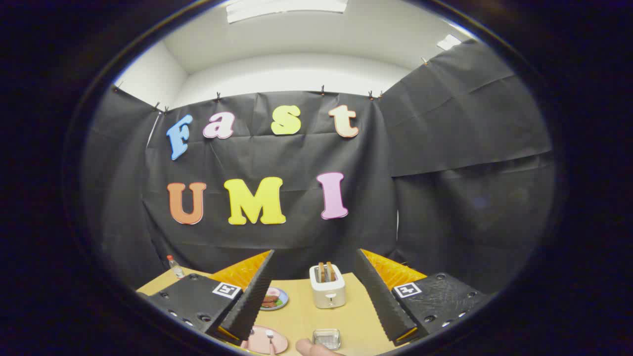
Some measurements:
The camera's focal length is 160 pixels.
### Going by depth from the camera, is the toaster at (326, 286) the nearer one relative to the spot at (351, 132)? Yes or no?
yes

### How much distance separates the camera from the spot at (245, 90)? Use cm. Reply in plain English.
That's 98.3 cm.

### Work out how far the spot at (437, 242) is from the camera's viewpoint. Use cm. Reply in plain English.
Close to 61.2 cm.

